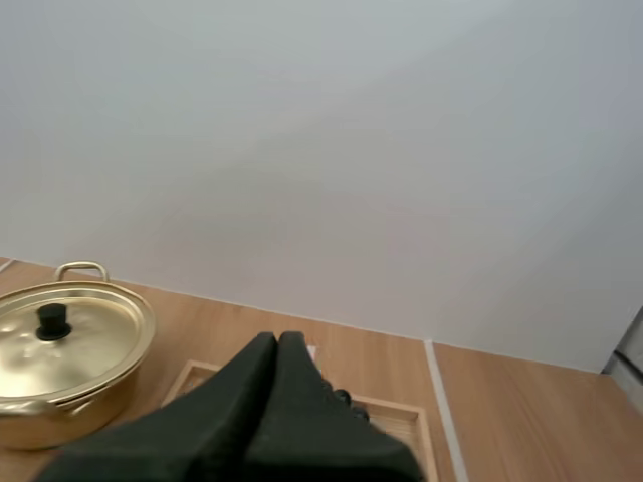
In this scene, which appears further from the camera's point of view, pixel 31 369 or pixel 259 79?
pixel 259 79

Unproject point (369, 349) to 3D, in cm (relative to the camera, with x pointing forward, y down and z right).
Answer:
(52.1, 14.1, 6.1)

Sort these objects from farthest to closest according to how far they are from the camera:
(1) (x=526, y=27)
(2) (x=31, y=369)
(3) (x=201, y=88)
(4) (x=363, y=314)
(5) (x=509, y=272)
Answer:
(4) (x=363, y=314) > (5) (x=509, y=272) > (3) (x=201, y=88) > (1) (x=526, y=27) > (2) (x=31, y=369)

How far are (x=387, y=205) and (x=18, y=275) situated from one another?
1.680 feet

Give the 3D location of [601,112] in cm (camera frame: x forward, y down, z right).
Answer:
(41.6, -14.3, 30.0)

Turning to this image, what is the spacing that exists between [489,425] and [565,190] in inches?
11.24

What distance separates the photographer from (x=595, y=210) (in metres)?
0.46

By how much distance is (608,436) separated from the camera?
0.45m

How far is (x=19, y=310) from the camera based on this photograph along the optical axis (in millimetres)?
376

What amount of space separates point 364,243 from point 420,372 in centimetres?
18.0

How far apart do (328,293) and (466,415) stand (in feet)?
0.74

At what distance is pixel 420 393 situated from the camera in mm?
465

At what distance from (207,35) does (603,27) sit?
40.4cm

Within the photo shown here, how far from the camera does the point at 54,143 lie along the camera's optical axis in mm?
482

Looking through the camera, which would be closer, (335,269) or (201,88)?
(201,88)

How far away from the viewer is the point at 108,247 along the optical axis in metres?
0.54

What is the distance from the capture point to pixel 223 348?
476 mm

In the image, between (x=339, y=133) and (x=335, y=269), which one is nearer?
(x=339, y=133)

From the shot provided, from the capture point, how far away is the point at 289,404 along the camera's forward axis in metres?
0.07

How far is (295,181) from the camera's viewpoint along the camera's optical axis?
18.74 inches

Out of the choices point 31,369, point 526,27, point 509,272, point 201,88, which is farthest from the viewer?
point 509,272

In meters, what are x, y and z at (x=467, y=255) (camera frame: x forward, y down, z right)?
(0.499, 0.014, 0.184)

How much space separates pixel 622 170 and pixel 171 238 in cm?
55.9
